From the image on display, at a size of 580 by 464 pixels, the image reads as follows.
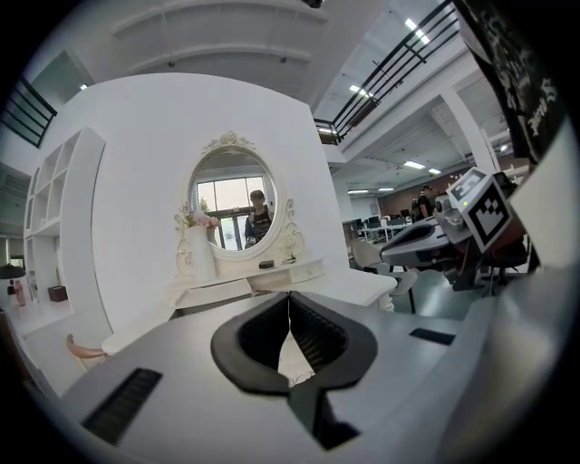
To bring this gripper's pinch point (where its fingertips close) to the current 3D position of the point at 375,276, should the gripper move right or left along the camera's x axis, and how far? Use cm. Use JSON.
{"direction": "right", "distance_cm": 32.5}

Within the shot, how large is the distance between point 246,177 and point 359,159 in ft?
11.167

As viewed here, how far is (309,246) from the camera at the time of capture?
0.755 meters

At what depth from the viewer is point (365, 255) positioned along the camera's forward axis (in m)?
1.188

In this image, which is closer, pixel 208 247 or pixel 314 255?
pixel 208 247

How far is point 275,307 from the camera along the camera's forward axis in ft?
0.286

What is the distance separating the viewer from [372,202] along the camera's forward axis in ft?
17.228

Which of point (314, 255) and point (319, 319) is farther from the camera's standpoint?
point (314, 255)

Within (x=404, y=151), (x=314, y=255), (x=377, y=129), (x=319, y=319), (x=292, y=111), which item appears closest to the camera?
(x=319, y=319)

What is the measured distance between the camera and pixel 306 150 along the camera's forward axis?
33.31 inches

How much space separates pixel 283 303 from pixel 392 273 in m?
1.444

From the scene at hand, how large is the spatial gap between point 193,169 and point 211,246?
1.369 feet

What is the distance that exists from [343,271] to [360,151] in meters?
2.979

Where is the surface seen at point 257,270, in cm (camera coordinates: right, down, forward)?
(-13.9, 18.3, 58.1)

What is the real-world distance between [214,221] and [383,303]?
30.01 inches

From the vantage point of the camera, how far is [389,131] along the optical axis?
1.759 m

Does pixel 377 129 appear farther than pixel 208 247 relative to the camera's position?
Yes

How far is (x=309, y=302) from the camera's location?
0.286 feet

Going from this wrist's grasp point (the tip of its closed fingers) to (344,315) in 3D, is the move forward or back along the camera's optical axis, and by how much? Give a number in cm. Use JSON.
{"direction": "back", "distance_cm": 4.2}

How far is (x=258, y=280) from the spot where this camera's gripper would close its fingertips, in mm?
504

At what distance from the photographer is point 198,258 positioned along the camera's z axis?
49.8 centimetres

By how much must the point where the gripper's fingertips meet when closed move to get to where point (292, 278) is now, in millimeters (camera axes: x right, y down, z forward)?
(5, 169, 481)

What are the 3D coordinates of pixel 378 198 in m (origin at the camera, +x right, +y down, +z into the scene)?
(3.884, -1.324, 5.285)

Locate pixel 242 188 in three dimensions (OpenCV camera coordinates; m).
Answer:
(-0.257, -0.221, 0.711)

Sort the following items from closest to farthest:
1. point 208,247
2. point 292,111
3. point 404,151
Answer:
1. point 208,247
2. point 292,111
3. point 404,151

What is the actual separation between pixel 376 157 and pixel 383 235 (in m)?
3.190

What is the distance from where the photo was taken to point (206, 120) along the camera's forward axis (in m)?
0.627
